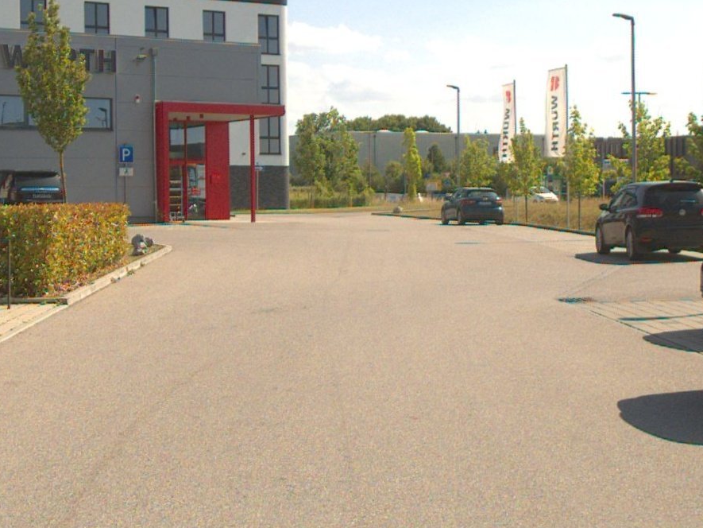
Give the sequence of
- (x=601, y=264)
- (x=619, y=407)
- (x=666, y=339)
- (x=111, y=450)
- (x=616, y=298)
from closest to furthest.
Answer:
(x=111, y=450), (x=619, y=407), (x=666, y=339), (x=616, y=298), (x=601, y=264)

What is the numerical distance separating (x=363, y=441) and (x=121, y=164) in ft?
133

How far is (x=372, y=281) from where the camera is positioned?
19985mm

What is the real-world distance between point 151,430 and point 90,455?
2.13ft

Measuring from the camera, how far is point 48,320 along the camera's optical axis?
1403 cm

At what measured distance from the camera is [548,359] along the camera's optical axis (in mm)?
11352

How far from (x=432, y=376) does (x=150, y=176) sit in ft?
127

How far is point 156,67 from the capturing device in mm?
47858

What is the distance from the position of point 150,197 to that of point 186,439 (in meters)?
41.1

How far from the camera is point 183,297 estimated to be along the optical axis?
17.0m

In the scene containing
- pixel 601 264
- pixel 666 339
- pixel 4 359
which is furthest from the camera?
pixel 601 264

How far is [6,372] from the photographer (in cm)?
1001

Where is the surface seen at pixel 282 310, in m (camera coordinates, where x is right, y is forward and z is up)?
(-0.83, 15.42, -0.53)

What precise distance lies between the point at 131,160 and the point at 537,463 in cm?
4171

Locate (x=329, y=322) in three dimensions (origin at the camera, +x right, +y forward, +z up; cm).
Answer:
(-25, 1420, -61)

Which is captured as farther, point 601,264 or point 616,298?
point 601,264

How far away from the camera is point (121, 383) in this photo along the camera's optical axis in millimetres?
9602

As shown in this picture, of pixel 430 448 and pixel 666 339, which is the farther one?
pixel 666 339

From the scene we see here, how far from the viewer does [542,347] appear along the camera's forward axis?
1219 centimetres

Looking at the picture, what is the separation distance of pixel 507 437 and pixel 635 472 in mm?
1061

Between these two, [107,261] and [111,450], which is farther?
[107,261]

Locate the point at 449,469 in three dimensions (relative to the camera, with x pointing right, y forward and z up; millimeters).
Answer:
(510, 6857, -1023)

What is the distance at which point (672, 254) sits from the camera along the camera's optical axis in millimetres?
27215
